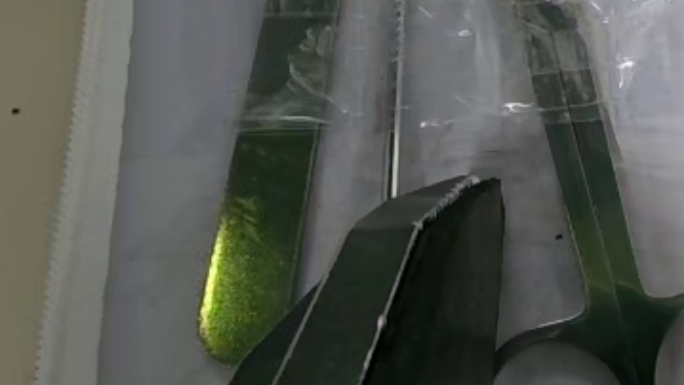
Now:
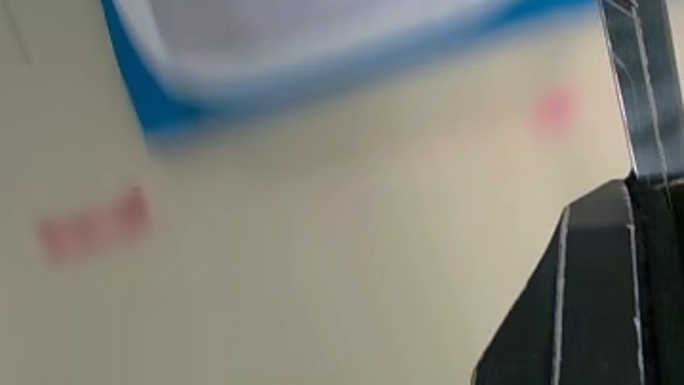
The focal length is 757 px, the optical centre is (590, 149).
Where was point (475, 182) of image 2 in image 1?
out of view
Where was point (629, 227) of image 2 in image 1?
on the gripper
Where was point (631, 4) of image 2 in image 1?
moved
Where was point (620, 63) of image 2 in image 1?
moved
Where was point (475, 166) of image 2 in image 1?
out of view
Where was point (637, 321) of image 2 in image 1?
on the gripper
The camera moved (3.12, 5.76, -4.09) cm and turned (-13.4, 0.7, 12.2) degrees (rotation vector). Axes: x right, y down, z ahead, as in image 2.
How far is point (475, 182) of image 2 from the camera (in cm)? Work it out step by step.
Match in image 1: out of view, so can't triangulate
Depth ~ 14.9 cm
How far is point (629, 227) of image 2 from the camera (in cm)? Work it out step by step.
Match in image 1: it moves with the camera, so can't triangulate
Depth ~ 7.8 cm
